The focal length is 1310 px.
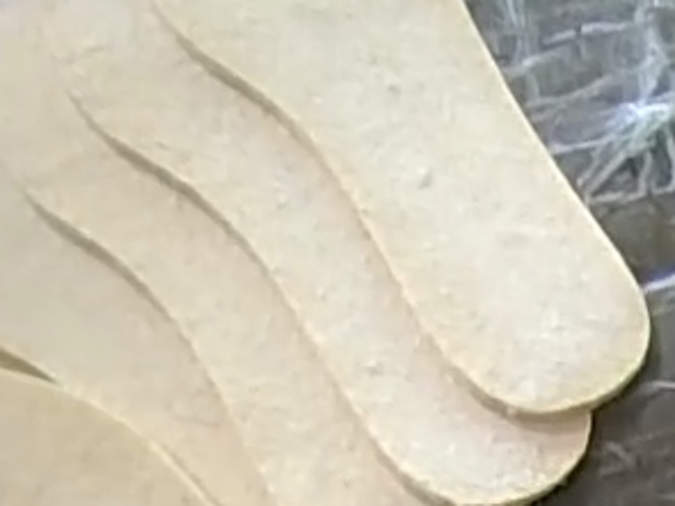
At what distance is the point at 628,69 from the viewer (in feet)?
1.460

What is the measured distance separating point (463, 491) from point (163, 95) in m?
0.174

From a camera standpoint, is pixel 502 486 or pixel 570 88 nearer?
pixel 502 486

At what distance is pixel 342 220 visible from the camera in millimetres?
417

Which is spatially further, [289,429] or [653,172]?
[653,172]

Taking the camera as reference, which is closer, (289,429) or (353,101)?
(289,429)

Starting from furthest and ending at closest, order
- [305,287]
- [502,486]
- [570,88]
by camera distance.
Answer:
[570,88]
[305,287]
[502,486]

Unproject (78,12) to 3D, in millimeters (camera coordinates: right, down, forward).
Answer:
(-90, -84, 473)

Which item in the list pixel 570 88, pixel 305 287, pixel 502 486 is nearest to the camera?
pixel 502 486

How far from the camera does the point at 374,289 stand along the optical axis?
1.312 ft

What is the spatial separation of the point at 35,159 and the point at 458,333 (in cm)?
15.7

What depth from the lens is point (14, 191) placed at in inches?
17.40

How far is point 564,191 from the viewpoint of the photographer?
1.373 feet

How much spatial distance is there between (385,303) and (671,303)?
0.288 feet

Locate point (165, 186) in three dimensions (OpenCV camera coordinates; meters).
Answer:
(-0.055, -0.021, 0.433)

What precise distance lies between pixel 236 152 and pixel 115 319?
0.067m

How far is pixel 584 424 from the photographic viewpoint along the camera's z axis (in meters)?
0.374

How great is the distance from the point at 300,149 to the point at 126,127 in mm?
58

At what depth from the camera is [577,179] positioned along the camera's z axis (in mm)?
426

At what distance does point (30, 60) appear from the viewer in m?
0.468

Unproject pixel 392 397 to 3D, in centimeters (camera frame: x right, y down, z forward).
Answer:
(1.6, 4.2, 37.9)

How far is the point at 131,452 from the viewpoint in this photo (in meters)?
0.385

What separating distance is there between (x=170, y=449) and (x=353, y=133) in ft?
0.388
